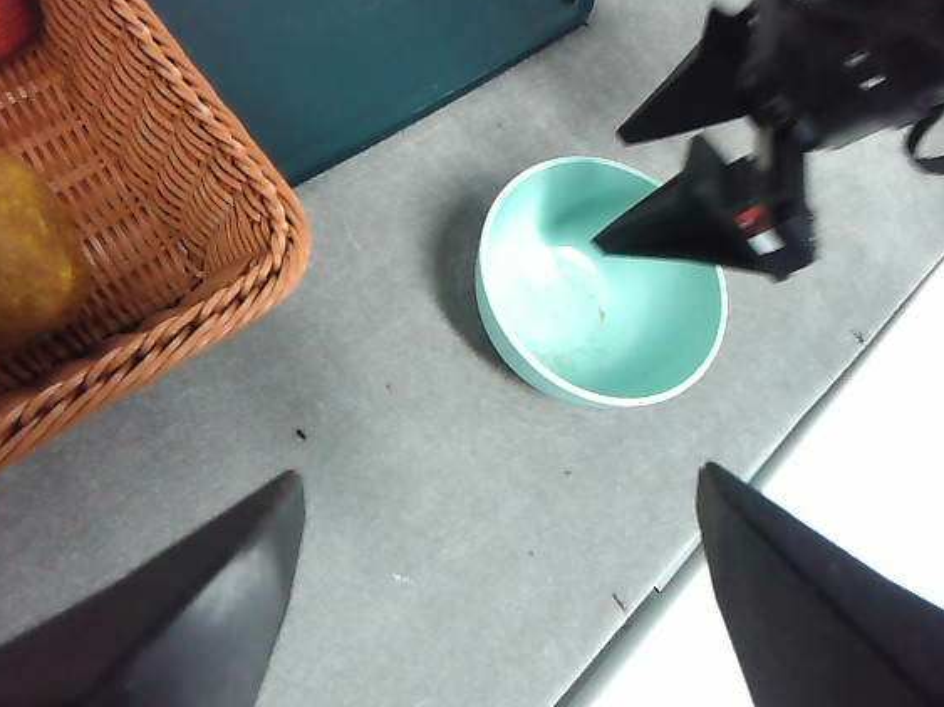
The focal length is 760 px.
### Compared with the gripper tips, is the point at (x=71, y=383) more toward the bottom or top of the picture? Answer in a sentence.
The point at (x=71, y=383) is closer to the top edge than the gripper tips.

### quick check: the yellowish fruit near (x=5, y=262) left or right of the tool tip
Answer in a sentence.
To center on the yellowish fruit near (x=5, y=262), the arm must translate left.

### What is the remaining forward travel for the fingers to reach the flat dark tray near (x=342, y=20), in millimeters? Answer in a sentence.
The approach-axis offset between the TCP and the flat dark tray near (x=342, y=20) is 324 mm.

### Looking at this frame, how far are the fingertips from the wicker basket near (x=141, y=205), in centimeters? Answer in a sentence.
The Euclidean distance from the gripper fingertips to the wicker basket near (x=141, y=205) is 26.6 cm.

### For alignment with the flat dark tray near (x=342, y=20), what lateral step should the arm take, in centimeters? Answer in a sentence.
The TCP must translate sideways to align with the flat dark tray near (x=342, y=20), by 8.6 cm to the left.

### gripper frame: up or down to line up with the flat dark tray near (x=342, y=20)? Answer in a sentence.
In the gripper's frame, pointing straight at the flat dark tray near (x=342, y=20) requires the gripper to move up.

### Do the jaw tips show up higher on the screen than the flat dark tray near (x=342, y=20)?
No.

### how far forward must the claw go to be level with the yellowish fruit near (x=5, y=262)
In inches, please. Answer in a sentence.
The remaining forward travel before the fingers are even with the yellowish fruit near (x=5, y=262) is 5.7 in.

